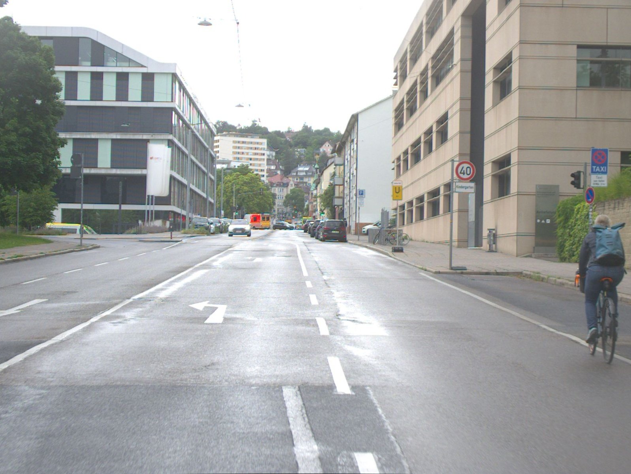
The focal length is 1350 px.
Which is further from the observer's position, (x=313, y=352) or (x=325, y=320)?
(x=325, y=320)

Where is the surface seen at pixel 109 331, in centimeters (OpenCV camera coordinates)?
(-265, 121, 1740)

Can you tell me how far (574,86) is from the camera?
177ft

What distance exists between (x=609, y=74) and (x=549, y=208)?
10.4 meters

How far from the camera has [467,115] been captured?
75.4 meters

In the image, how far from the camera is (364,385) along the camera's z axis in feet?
40.4

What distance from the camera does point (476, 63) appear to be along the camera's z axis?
73217mm

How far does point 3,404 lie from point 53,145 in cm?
6449

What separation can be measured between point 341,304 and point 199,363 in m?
9.76

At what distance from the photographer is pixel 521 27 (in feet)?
186

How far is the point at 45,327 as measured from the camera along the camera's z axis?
17.9m

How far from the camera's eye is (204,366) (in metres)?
13.4

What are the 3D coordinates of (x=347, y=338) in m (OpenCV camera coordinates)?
(0.40, 1.27, 17.11)

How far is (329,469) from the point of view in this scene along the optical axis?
8168mm

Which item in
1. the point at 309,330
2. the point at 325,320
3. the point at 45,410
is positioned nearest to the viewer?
the point at 45,410

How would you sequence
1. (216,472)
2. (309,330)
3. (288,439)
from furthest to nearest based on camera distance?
(309,330), (288,439), (216,472)

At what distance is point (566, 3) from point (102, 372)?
145 feet

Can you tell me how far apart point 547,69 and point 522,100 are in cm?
248

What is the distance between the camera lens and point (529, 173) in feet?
177

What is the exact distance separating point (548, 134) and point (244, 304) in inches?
1309

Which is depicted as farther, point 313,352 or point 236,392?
point 313,352

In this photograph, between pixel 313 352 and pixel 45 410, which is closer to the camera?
pixel 45 410

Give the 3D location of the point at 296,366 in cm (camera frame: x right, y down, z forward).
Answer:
(-19, 129, 1360)
